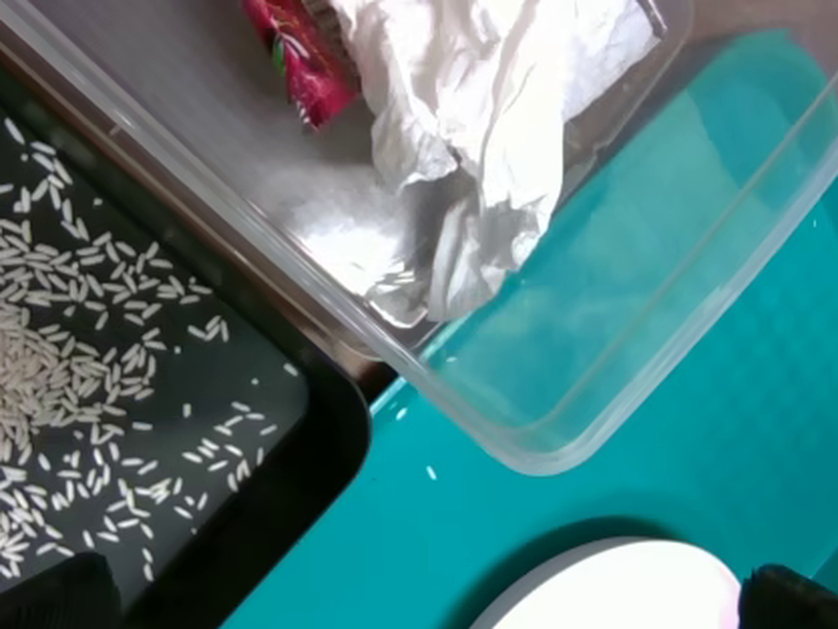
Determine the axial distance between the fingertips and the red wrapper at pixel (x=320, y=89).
Something like 3.9 inches.
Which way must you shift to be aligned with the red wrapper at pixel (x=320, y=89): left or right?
Easy: left.
